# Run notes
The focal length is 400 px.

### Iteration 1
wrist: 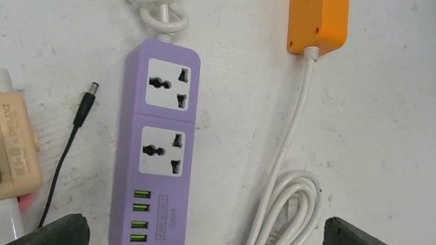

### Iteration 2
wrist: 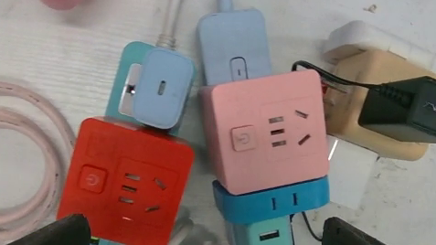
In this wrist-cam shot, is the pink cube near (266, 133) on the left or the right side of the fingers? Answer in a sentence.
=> It's right for the pink cube near (266, 133).
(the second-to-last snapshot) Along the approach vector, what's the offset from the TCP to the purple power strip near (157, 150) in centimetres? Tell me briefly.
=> Approx. 11.7 cm.
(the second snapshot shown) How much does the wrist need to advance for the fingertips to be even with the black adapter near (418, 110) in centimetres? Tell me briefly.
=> Roughly 6.6 cm.
